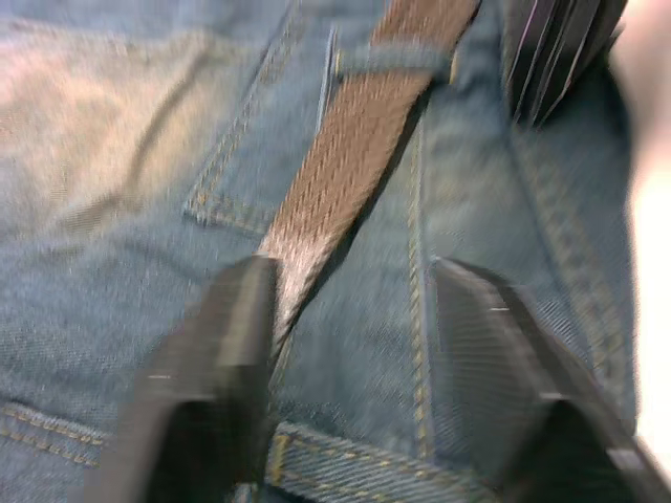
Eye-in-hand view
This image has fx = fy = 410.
- Compared to pixel <556, 169>, how much farther from the lens is pixel <177, 160>?
- I'd say 3.4 centimetres.
- If you measured from the camera, would pixel <135, 184> or pixel <623, 186> be closer?
- Should be pixel <623, 186>.
- What distance is pixel <520, 380> from the camera at?
- Somewhere near 6.2 centimetres.
- Which sits in front relative to the camera, pixel <272, 137> or pixel <502, 479>?
- Pixel <502, 479> sits closer.
